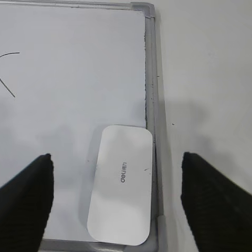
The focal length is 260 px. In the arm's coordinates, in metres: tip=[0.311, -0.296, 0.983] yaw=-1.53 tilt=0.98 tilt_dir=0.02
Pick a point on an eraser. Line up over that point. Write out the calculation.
Eraser: at (121, 183)
Where the gripper would land: (108, 227)
Error right in the picture ≈ 0.014 m
Error up in the picture ≈ 0.043 m
Picture right, in the arm's axes = (cos(yaw), sin(yaw)) = (cos(-1.53), sin(-1.53)) = (0.041, -0.999)
Picture up, in the arm's axes = (-sin(yaw), cos(yaw)) = (0.999, 0.041)
Move = error right × picture right + error up × picture up = 0.014 × (0.041, -0.999) + 0.043 × (0.999, 0.041) = (0.044, -0.012) m
Goal = tip + move = (0.311, -0.296) + (0.044, -0.012) = (0.355, -0.308) m
Distance to move = √(0.044² + (-0.012)²) = 0.046 m
Lined up before the move (within 0.02 m)? 0.046 ≥ 0.02, so no
